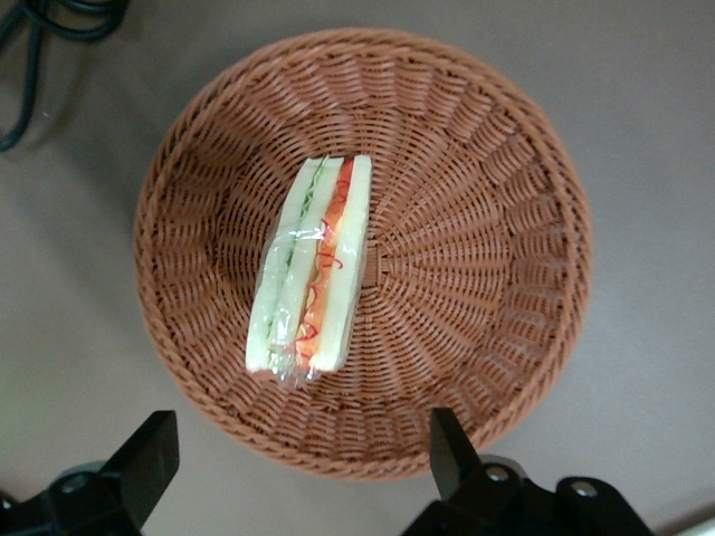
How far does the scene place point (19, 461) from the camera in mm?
386

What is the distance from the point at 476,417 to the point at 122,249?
29.8 cm

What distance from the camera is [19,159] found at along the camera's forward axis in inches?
13.17

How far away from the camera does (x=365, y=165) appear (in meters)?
0.278

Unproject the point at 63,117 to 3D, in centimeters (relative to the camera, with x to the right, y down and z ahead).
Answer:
(-22.5, -11.8, 32.6)

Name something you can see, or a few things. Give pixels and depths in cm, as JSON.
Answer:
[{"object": "sandwich", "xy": [314, 268], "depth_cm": 23.7}, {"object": "basket", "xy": [480, 223], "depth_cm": 30.4}]

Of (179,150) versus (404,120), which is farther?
(404,120)

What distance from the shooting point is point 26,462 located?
38.5cm

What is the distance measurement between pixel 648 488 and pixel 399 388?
224 millimetres

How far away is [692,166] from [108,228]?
0.437 meters

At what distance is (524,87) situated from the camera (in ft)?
0.991

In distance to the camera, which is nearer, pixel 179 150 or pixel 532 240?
pixel 179 150

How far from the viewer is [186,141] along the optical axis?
0.880ft

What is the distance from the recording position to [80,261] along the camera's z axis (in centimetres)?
34.7

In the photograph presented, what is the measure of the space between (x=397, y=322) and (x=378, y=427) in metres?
0.081

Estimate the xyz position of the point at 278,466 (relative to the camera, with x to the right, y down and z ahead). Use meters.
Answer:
(-0.070, 0.165, 0.370)

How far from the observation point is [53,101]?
0.324 m

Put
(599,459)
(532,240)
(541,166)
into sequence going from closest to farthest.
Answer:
1. (541,166)
2. (532,240)
3. (599,459)
